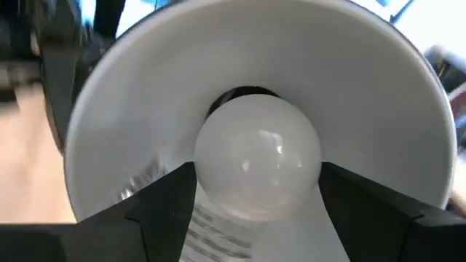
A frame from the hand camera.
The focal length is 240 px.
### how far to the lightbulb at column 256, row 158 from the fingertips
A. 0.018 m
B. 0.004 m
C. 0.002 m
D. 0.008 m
A. 0.018 m

